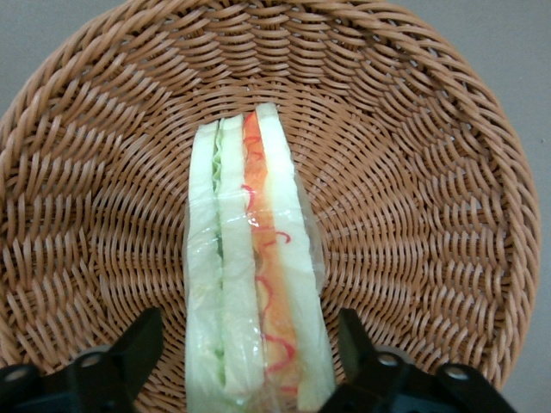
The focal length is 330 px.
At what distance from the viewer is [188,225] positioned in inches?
5.77

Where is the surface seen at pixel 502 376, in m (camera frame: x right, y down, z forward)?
(0.121, 0.089, 0.179)

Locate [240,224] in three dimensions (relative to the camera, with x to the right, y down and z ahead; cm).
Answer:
(-1.5, 0.5, 13.4)

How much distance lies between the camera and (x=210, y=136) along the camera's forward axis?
0.571ft

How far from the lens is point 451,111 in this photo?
0.171m

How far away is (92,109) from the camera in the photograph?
0.179m

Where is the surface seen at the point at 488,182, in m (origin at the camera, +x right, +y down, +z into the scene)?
(0.113, -0.015, 0.178)

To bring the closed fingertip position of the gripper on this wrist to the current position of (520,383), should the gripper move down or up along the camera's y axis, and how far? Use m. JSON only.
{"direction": "down", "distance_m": 0.074}

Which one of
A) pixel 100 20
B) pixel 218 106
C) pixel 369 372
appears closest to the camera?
pixel 369 372

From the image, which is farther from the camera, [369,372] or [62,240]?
[62,240]

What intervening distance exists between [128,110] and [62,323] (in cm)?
13.2

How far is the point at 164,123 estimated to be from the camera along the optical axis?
0.203 metres

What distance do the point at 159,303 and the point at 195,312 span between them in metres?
0.109

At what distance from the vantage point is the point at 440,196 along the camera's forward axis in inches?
7.99

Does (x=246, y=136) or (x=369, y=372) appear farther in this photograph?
(x=246, y=136)

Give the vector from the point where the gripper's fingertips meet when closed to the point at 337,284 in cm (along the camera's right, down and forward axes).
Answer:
(5.1, -0.5, 5.0)

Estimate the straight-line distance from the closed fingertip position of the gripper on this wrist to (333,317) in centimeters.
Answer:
7.3

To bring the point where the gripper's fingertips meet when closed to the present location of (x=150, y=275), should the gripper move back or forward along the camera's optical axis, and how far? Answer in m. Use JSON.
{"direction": "forward", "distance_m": 0.050}

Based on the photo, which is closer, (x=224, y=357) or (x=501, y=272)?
(x=224, y=357)

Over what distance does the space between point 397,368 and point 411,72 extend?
0.463 feet

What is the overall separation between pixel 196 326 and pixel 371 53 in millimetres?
155

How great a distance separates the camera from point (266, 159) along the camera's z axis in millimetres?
153

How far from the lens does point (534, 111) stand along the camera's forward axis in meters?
0.224

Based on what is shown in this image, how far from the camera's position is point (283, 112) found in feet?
0.664

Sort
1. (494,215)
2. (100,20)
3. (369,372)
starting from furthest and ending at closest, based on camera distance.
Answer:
(494,215) → (100,20) → (369,372)

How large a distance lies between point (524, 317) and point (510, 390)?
0.360 feet

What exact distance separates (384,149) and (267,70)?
86 millimetres
